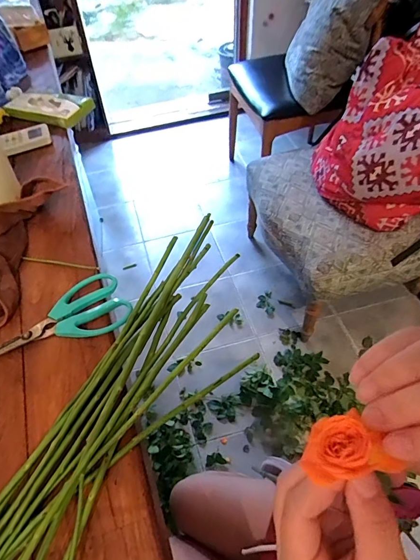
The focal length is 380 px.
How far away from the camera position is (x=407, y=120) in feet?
3.067

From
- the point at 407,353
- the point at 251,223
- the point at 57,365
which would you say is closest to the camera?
the point at 407,353

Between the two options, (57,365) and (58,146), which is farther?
(58,146)

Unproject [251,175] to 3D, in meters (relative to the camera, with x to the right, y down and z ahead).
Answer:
(0.140, -0.357, 1.352)

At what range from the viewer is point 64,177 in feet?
2.210

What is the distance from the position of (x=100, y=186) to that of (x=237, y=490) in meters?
1.581

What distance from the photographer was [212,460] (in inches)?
40.48

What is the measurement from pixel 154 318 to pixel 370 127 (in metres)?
0.861

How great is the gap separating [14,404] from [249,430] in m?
0.824

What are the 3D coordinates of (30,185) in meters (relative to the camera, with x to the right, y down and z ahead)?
(-0.284, -0.147, 0.597)

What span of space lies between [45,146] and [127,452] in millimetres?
627

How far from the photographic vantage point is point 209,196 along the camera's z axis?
1.863m

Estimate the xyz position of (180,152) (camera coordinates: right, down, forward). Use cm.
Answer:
(-16.7, -68.2, 210.0)

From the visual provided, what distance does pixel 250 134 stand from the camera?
2044 mm

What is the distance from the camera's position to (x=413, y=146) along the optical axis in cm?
90.9

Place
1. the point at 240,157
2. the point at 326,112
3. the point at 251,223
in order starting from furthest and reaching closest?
1. the point at 240,157
2. the point at 251,223
3. the point at 326,112

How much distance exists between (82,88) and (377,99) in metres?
1.530

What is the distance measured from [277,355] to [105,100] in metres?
2.229

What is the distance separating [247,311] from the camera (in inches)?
53.92

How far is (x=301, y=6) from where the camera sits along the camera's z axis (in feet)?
6.358

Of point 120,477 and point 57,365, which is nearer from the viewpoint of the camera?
point 120,477

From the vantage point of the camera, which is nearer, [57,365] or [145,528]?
[145,528]

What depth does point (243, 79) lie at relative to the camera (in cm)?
160.9
